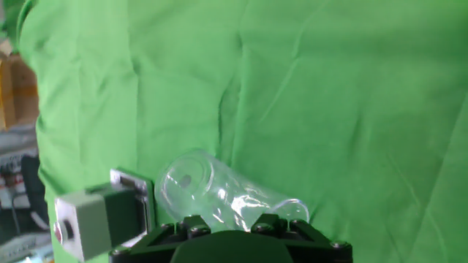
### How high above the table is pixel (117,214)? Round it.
4 cm.

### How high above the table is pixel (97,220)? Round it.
7 cm.

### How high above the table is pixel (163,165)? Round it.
0 cm.

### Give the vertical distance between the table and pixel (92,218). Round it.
8 cm.

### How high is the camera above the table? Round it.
25 cm.

